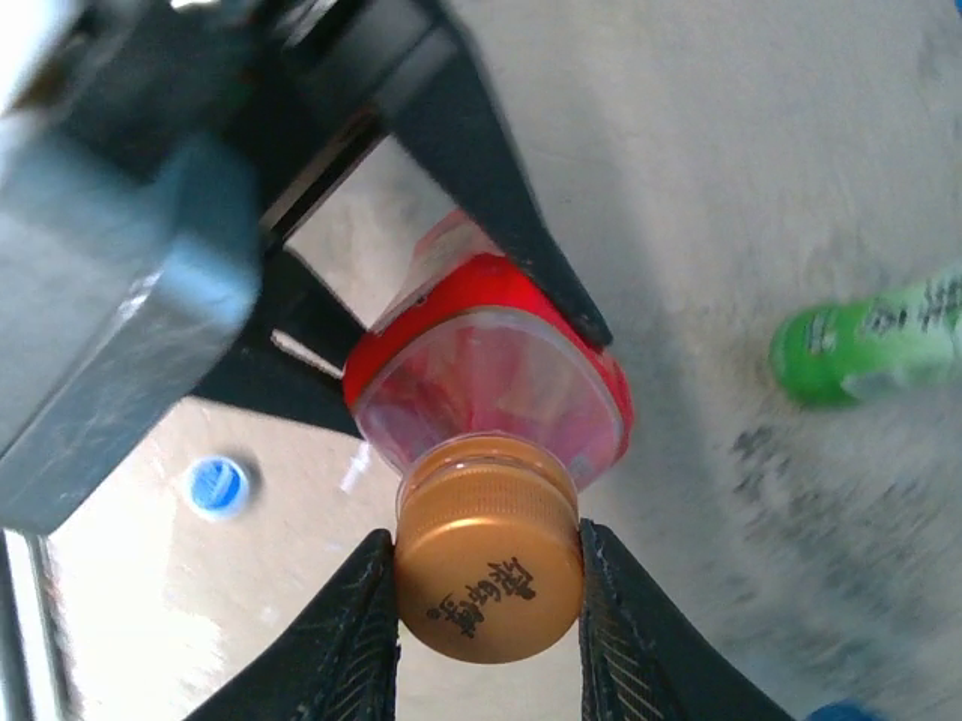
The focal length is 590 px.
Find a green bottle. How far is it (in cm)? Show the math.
Position in the image: (850, 353)
Opposite edges: (861, 301), (888, 394)
Apparent span = √((888 - 861)² + (394 - 301)²) = 97 px
Actual span ≈ 5.3 cm
Depth = focal length · actual span / apparent span = 590 · 5.3 / 97 = 32.2 cm
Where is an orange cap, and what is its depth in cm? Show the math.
Position in the image: (489, 571)
Opposite edges: (489, 436), (489, 663)
Apparent span = 663 - 436 = 227 px
Actual span ≈ 3.5 cm
Depth = focal length · actual span / apparent span = 590 · 3.5 / 227 = 9.1 cm
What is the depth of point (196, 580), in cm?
29.1
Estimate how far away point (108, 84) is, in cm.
4.9
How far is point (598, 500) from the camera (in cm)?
34.4
